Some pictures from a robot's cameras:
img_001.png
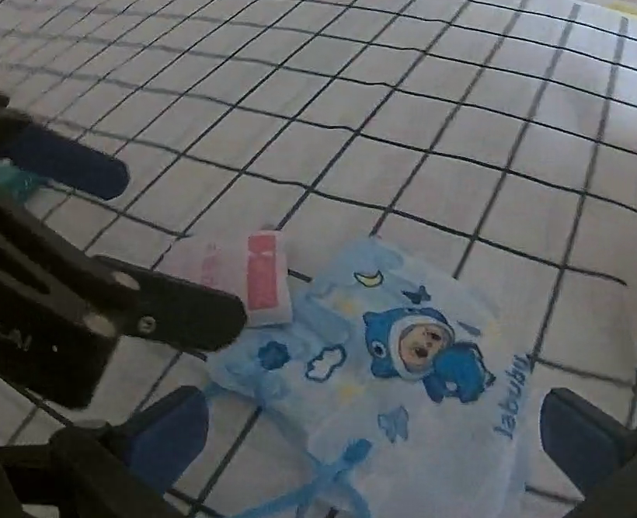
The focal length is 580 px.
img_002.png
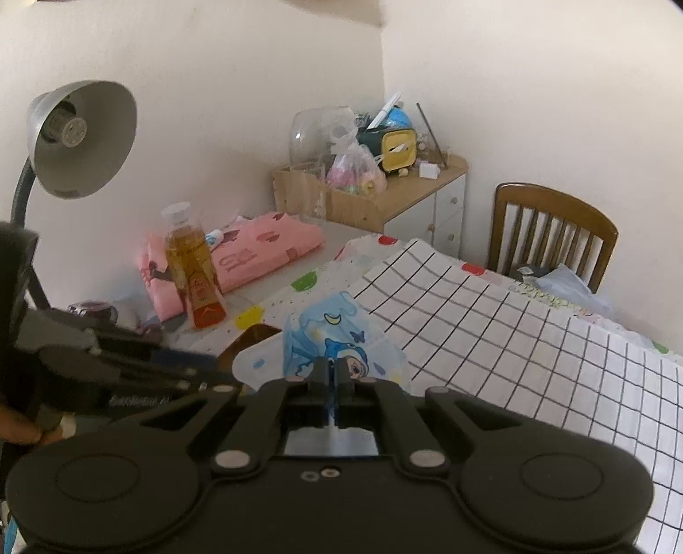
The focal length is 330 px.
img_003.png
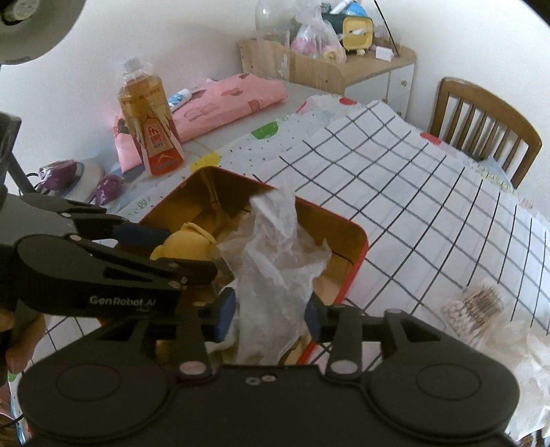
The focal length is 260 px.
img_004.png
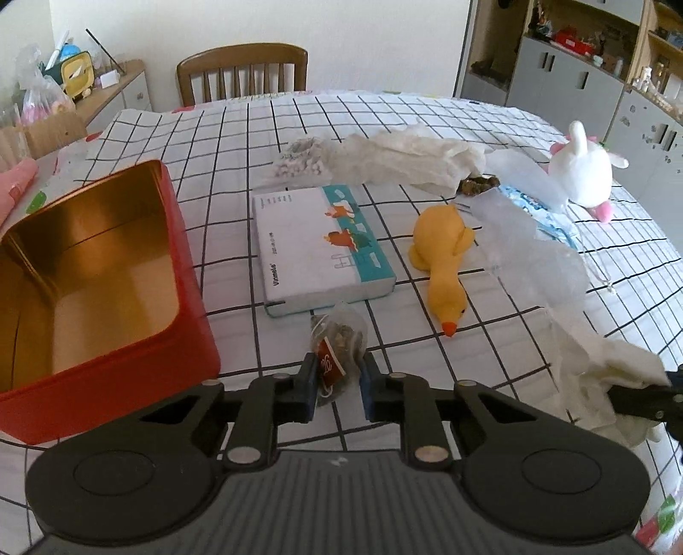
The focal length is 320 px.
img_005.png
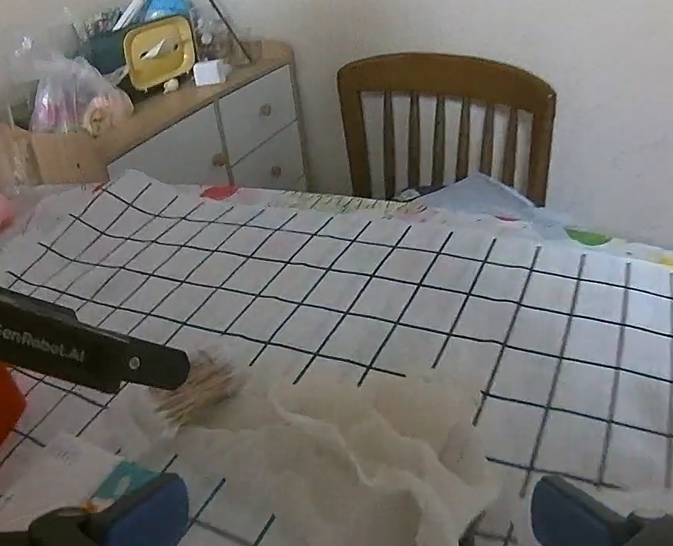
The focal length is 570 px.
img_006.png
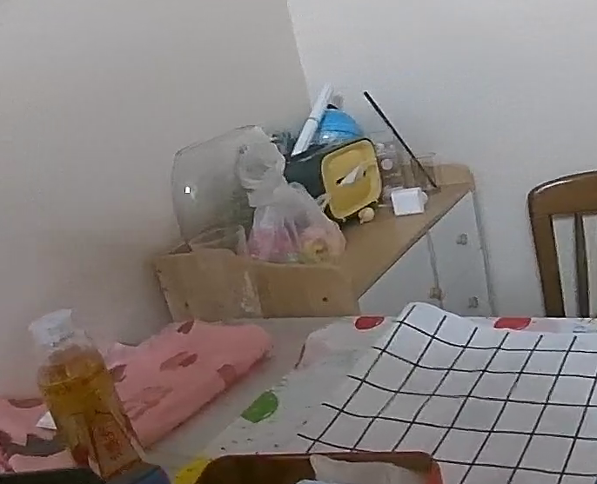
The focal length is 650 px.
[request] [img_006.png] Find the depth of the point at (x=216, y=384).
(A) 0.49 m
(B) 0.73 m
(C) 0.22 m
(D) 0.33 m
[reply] (B) 0.73 m
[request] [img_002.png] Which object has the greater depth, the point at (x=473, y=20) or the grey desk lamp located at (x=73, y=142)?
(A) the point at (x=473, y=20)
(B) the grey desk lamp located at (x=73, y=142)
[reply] (A) the point at (x=473, y=20)
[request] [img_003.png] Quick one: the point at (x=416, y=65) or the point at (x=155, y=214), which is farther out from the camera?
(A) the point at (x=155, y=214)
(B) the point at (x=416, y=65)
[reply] (B) the point at (x=416, y=65)
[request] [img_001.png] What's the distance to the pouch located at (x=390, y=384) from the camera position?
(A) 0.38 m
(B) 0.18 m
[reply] (B) 0.18 m
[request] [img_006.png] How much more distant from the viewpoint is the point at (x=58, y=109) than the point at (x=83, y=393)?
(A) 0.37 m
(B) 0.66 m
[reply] (A) 0.37 m
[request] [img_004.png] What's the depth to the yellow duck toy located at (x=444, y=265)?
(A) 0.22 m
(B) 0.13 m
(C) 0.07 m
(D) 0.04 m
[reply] (A) 0.22 m
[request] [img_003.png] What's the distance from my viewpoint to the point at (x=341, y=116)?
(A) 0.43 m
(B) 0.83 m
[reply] (A) 0.43 m
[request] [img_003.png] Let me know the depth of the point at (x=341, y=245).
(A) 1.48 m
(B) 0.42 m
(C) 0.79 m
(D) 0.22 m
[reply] (D) 0.22 m
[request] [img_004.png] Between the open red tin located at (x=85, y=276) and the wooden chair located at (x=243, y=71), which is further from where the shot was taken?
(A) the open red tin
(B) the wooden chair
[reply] (B) the wooden chair
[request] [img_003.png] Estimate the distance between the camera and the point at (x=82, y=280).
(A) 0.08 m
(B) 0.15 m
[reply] (A) 0.08 m
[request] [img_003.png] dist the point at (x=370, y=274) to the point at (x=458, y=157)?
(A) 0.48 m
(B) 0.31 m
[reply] (B) 0.31 m
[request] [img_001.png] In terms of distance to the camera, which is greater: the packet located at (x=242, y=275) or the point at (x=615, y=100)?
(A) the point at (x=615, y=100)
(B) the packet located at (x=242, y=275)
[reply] (A) the point at (x=615, y=100)
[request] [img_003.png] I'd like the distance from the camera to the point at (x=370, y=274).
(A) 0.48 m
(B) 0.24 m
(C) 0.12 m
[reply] (B) 0.24 m
